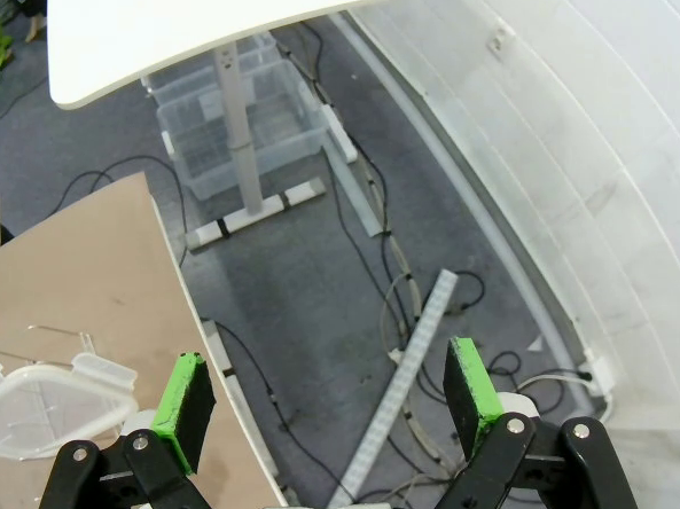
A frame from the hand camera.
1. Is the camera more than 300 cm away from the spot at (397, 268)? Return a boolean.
false
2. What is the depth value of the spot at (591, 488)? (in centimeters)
6.6
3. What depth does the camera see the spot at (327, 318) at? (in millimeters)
1320
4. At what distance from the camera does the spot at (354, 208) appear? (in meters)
1.477
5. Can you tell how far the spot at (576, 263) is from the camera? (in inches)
44.4
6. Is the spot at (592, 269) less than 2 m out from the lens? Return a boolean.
true
